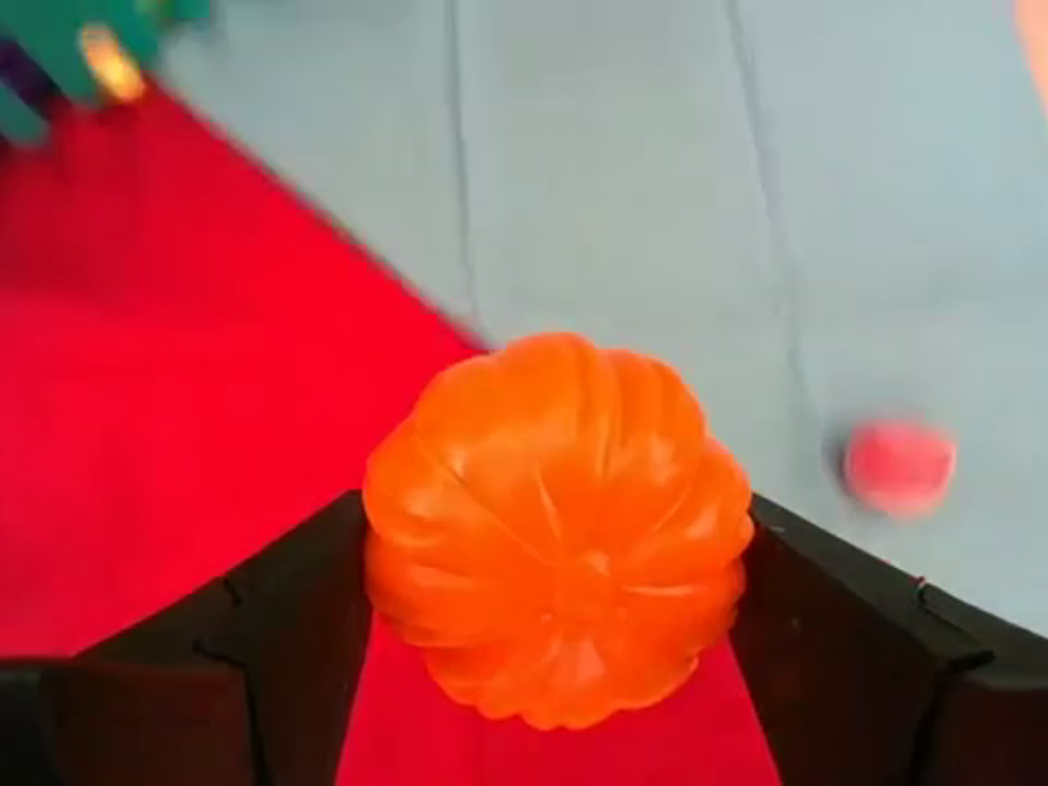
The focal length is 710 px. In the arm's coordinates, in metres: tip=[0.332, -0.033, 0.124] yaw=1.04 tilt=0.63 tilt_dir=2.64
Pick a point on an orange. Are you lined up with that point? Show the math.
Orange: at (555, 527)
Where the gripper would land if lowered vertically: (543, 523)
Offset right in the picture ≈ 0.001 m
Offset up in the picture ≈ -0.003 m
Picture right, in the arm's axes = (cos(yaw), sin(yaw)) = (cos(1.04), sin(1.04)) = (0.506, 0.862)
Picture up, in the arm's axes = (-sin(yaw), cos(yaw)) = (-0.862, 0.506)
Move = offset right × picture right + offset up × picture up = 0.001 × (0.506, 0.862) + (-0.003) × (-0.862, 0.506) = (0.003, -0.001) m
Target = tip + move = (0.332, -0.033) + (0.003, -0.001) = (0.335, -0.034) m
Distance to move = √(0.003² + (-0.001)²) = 0.003 m
Lined up (within 0.02 m)? 0.003 < 0.02, so yes
